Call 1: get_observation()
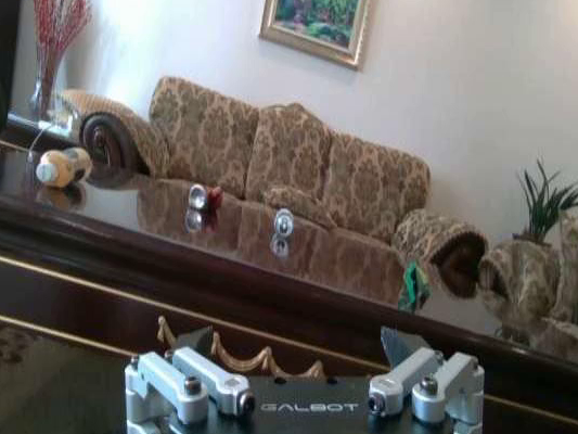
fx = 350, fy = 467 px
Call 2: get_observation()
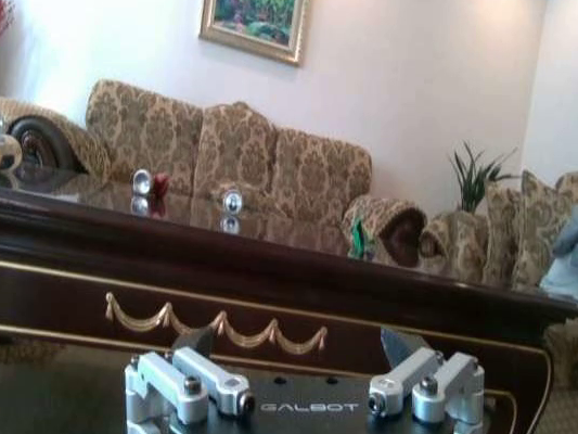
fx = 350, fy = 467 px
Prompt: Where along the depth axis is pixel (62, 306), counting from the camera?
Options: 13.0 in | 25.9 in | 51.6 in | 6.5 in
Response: 25.9 in

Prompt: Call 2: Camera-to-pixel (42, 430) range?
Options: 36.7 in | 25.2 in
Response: 36.7 in

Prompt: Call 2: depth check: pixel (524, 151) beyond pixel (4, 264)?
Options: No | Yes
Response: Yes

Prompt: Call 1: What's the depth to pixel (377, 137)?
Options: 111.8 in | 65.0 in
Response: 111.8 in

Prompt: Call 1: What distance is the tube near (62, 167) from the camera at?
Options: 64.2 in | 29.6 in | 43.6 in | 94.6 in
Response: 29.6 in

